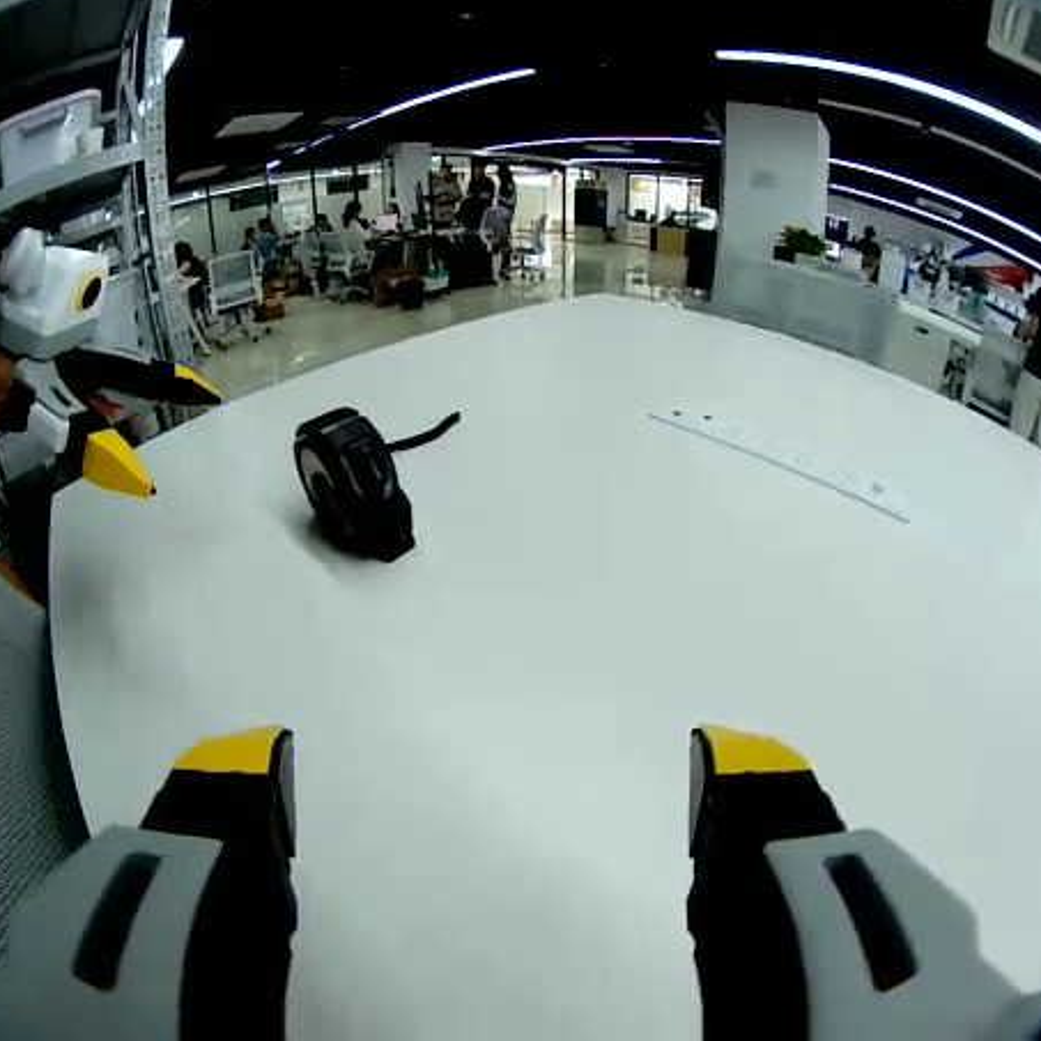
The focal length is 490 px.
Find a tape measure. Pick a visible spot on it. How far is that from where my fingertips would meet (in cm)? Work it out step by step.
Where the fingertips would meet: at (509, 728), depth ≈ 12.5 cm
Tape measure: at (355, 483), depth ≈ 29.3 cm
Forward = object depth - fingertip depth = 29.3 - 12.5 = 16.8 cm
Right of the fingertips ≈ -9.1 cm
Down from the fingertips ≈ -7.6 cm
Total distance = sqrt(forward^2 + right^2 + down^2) = sqrt(16.8^2 + (-9.1)^2 + (-7.6)^2) = 20.6 cm
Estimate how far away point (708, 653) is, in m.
0.24
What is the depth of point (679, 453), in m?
0.42
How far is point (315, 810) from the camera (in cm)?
17.5
